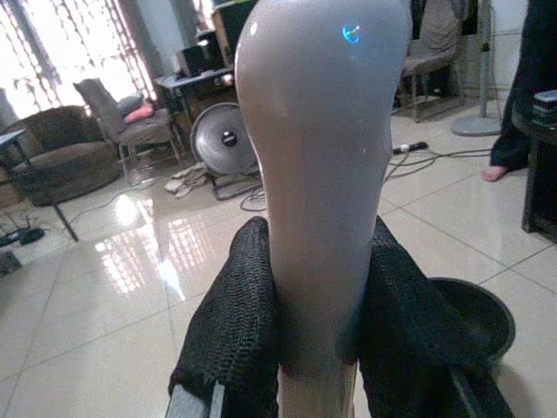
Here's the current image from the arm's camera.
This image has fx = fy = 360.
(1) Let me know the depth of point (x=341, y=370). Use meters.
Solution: 0.078 m
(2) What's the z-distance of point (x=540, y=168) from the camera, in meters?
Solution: 1.107 m
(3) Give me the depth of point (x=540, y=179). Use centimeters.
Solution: 112.6 cm
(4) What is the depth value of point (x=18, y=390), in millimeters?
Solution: 1138 mm
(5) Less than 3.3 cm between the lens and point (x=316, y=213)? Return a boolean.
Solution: false
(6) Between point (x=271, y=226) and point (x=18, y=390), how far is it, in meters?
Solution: 1.488 m
